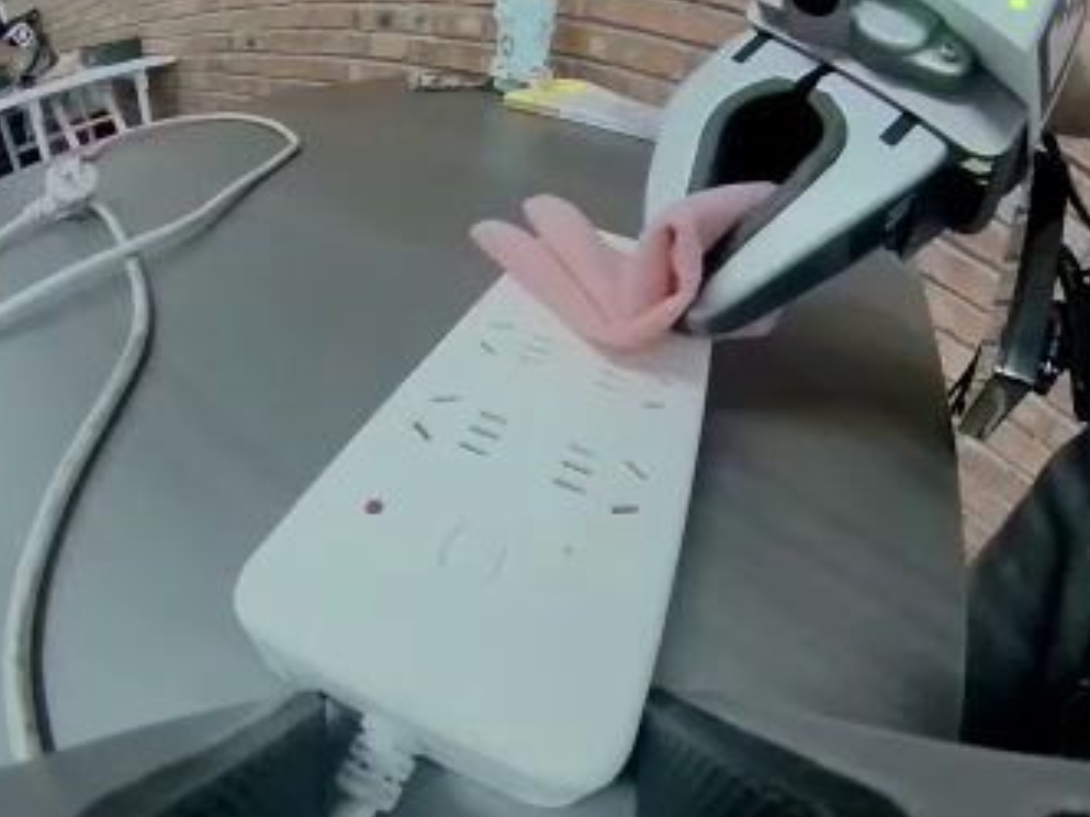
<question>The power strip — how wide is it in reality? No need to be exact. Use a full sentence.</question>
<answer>A grasp on the power strip requires a jaw opening of about 8 cm.</answer>
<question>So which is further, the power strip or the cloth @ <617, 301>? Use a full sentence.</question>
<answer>In this photo, of the power strip and the cloth @ <617, 301>, the more distant one is the cloth.</answer>
